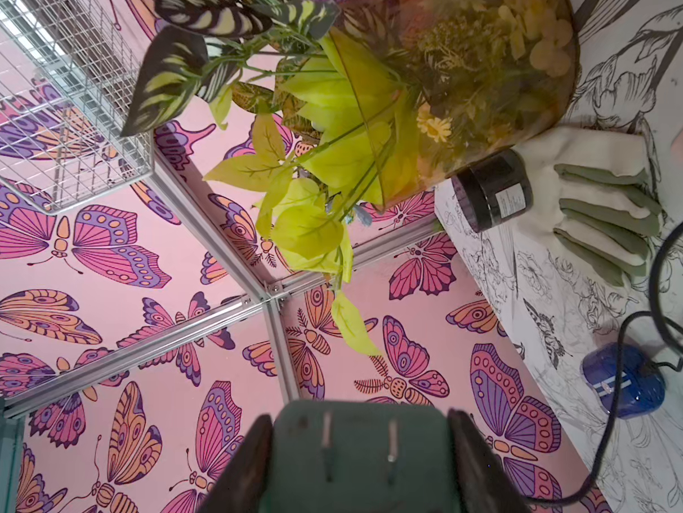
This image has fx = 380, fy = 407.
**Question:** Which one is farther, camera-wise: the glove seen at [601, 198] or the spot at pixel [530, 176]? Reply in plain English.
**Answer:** Ranking the glove seen at [601, 198] and the spot at pixel [530, 176] by depth, the farther comes out as the spot at pixel [530, 176].

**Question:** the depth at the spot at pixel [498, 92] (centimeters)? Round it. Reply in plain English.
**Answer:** The distance between the lens and the spot at pixel [498, 92] is 26 cm.

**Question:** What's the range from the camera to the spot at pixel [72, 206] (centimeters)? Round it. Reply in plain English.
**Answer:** The estimated depth of the spot at pixel [72, 206] from the camera is 31 cm.

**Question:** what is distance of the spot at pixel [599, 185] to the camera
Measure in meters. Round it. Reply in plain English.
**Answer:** The camera is separated from the spot at pixel [599, 185] by 0.27 m.

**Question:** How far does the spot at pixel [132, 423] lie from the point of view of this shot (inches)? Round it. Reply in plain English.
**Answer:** The camera sees the spot at pixel [132, 423] at a depth of 31 in.

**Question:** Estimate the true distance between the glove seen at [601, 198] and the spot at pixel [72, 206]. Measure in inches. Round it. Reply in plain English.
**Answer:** The glove seen at [601, 198] and the spot at pixel [72, 206] are 16 in apart.

